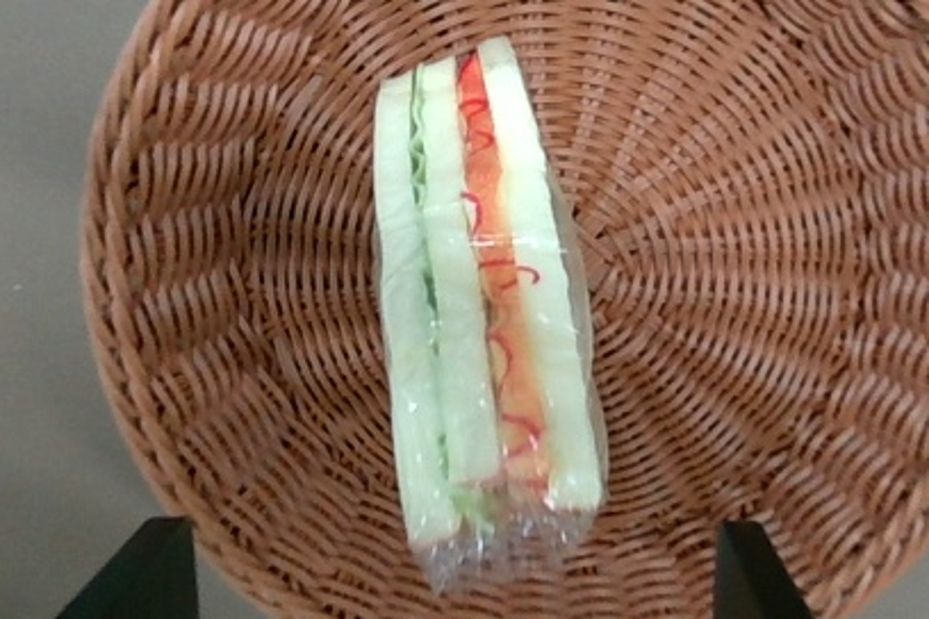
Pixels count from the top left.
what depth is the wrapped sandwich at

Approximately 20.9 centimeters.

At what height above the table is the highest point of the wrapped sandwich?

Approximately 13.0 centimeters.

